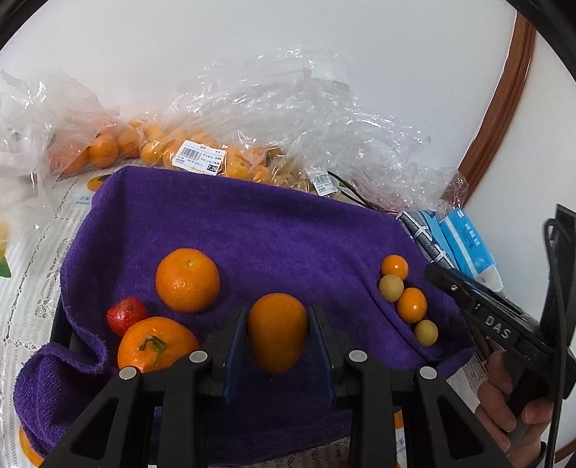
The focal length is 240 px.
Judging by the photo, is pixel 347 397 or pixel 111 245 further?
pixel 111 245

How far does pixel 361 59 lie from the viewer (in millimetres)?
309

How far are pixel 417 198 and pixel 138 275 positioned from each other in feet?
1.649

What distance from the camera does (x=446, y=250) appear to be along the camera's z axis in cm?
31.9

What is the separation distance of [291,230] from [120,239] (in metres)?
0.160

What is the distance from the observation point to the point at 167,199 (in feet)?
0.602

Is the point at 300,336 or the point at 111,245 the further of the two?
the point at 111,245

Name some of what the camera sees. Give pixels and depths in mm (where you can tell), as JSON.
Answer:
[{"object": "lace cloth", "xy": [6, 276]}, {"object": "purple towel", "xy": [262, 230], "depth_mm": 227}, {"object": "red strawberry", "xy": [126, 316], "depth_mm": 97}]

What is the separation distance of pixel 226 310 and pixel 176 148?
20.4 cm

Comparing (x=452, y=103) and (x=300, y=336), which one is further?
(x=452, y=103)

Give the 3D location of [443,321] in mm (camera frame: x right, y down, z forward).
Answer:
(167, 89, 202)

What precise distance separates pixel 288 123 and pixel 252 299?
25.7cm

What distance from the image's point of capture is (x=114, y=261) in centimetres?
13.0

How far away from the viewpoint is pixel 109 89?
0.225 meters

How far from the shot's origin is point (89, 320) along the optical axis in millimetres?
85

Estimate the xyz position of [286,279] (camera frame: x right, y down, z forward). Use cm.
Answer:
(-0.1, 3.7, 19.1)

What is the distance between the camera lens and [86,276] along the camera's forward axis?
0.097 m

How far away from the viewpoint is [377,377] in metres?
0.063
